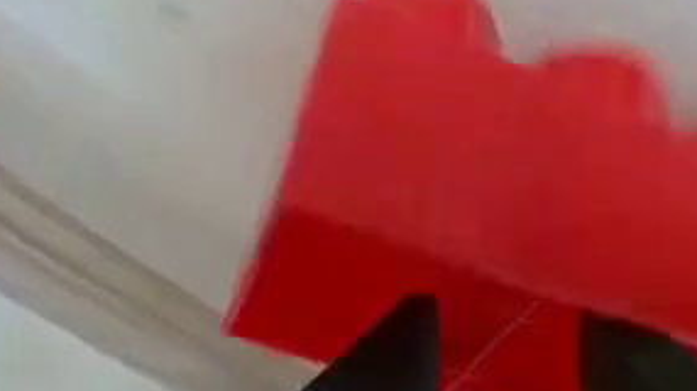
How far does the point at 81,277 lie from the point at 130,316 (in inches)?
0.44

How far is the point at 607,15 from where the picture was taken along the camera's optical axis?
0.137m

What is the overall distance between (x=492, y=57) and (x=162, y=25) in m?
0.056

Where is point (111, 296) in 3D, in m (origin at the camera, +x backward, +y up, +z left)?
(-0.151, -0.019, 0.043)

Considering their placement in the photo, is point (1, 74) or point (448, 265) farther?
point (1, 74)

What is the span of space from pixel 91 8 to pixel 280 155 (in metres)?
0.039

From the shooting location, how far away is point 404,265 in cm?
12.1

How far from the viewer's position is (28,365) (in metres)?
0.155

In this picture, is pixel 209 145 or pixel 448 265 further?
pixel 209 145

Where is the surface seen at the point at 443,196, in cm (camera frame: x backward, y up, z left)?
(-12.5, 0.0, -1.5)

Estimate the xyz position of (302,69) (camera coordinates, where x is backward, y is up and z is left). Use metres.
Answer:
(-0.139, 0.022, 0.008)

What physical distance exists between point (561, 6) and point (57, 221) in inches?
3.82

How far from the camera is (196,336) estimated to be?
15.4 centimetres

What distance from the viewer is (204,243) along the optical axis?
14.9 cm

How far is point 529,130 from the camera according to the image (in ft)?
0.446

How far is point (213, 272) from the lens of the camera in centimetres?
15.0

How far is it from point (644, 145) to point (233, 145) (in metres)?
0.073

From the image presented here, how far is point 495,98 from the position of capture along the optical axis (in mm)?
138

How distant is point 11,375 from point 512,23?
113 mm

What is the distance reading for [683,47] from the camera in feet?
0.456
